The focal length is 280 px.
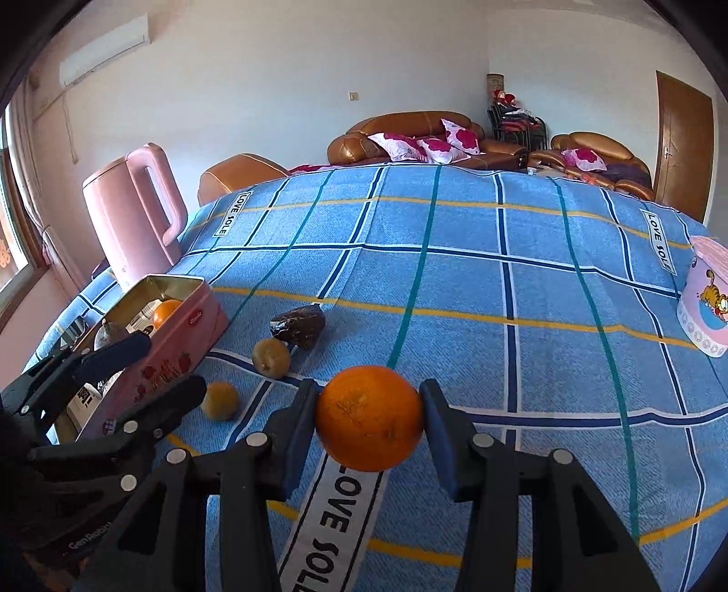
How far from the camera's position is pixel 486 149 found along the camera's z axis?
8.280 ft

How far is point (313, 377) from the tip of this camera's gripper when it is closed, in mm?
60

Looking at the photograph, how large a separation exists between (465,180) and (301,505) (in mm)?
350

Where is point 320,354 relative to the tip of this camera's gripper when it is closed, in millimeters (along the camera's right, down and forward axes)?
(-34, -8, 63)

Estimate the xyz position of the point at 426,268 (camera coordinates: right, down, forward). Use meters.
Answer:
(0.053, -0.040, 0.243)

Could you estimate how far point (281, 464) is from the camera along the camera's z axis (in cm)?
6.8

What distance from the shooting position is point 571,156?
6.743 ft

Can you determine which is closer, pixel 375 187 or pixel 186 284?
pixel 186 284

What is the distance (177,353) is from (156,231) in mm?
290

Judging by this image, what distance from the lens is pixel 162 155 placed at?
0.892ft

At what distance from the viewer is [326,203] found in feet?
1.115

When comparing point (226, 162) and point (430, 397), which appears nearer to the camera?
point (430, 397)

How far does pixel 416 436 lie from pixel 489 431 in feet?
0.187

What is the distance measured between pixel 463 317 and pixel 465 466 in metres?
0.142

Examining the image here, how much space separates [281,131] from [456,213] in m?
2.349

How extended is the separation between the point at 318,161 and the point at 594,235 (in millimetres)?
2532

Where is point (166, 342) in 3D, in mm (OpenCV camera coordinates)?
(-152, 22, 172)

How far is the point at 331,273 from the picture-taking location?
0.262m

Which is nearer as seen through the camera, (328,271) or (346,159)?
(328,271)

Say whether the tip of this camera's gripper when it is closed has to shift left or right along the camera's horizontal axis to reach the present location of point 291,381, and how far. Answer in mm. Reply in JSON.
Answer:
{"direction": "left", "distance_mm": 51}

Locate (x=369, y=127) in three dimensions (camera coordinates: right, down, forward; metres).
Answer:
(0.022, -1.700, 2.145)

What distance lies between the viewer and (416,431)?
10.0 cm

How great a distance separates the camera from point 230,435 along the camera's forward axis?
0.148 meters

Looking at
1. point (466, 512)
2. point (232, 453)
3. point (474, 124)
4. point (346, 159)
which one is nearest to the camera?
point (232, 453)

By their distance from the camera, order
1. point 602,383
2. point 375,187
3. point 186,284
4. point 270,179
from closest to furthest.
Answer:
point 602,383 → point 186,284 → point 375,187 → point 270,179

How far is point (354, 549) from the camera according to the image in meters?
0.095

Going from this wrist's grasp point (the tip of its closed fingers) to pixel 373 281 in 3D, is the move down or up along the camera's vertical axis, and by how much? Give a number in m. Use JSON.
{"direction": "up", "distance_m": 0.064}
